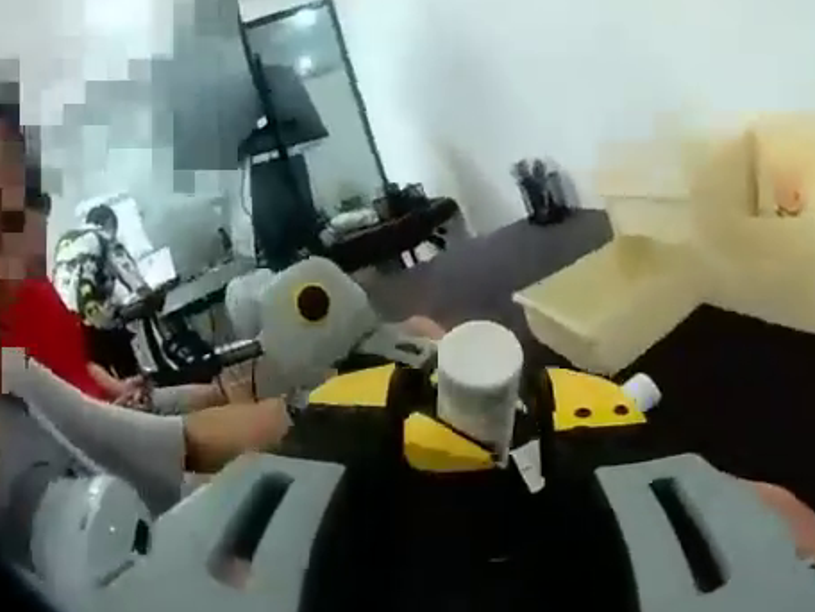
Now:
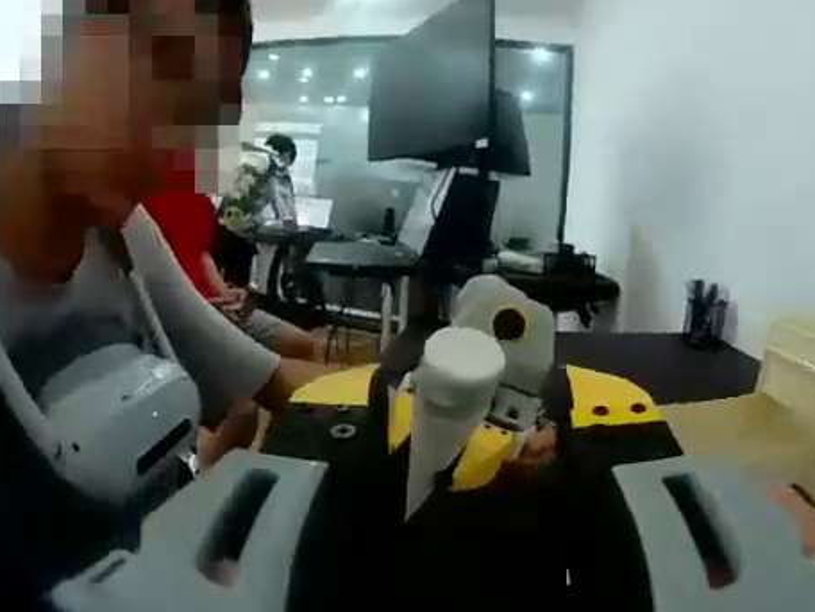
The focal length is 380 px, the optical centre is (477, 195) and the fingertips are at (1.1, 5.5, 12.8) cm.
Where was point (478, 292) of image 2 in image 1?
[278, 280]
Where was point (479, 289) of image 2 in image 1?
[282, 276]
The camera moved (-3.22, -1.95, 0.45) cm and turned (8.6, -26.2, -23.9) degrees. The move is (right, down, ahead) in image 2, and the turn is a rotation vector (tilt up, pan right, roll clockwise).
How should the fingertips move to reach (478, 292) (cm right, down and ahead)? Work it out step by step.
Match in image 1: (278, 280)
Lens distortion: too large to triangulate
Depth by eye ≈ 25.5 cm
Right of the camera = (x - centre x) × depth / focal length = (478 - 477) × 25.5 / 380 = 0.1 cm
Down from the camera = (y - centre y) × depth / focal length = (292 - 195) × 25.5 / 380 = 6.5 cm
Offset = (right, down, depth) - fingertips = (0.1, 6.5, 25.5) - (1.1, 5.5, 12.8) = (-1.0, 1.0, 12.7) cm
Between the fingers? no
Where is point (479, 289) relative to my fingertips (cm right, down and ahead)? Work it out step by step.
Match in image 1: (282, 276)
Lens distortion: too large to triangulate
Depth by eye ≈ 25.8 cm
Right of the camera = (x - centre x) × depth / focal length = (479 - 477) × 25.8 / 380 = 0.1 cm
Down from the camera = (y - centre y) × depth / focal length = (289 - 195) × 25.8 / 380 = 6.4 cm
Offset = (right, down, depth) - fingertips = (0.1, 6.4, 25.8) - (1.1, 5.5, 12.8) = (-1.0, 0.9, 13.0) cm
Between the fingers? no
